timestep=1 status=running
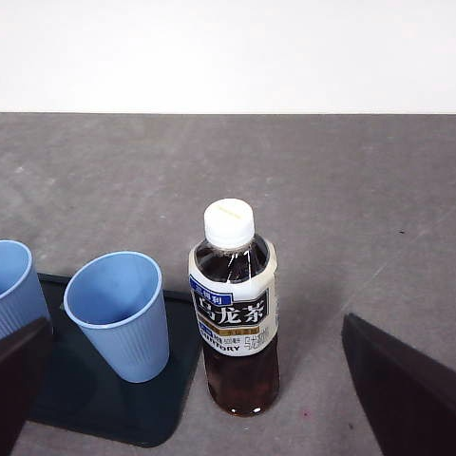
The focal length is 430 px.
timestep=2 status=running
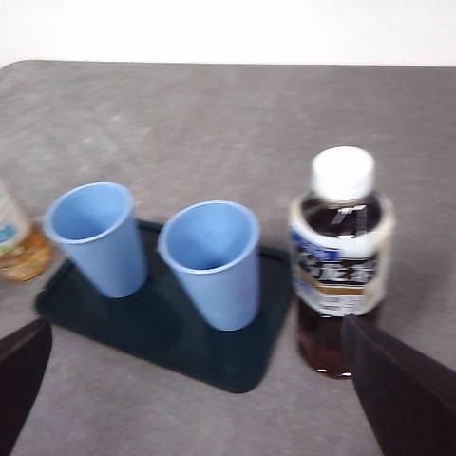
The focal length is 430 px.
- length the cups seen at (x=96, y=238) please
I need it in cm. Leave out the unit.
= 12.2
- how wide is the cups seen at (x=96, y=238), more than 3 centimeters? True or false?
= True
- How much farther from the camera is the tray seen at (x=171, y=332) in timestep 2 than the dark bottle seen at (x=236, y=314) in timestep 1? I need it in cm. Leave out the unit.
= 14.2
